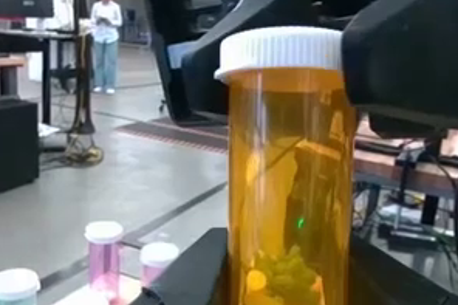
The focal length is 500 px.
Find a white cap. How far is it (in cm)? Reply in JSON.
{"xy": [282, 51], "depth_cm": 8.5}
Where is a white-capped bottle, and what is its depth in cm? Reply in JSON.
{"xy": [102, 256], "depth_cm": 38.2}
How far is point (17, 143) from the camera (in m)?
3.24
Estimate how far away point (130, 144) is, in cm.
457.2
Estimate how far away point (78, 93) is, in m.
4.46
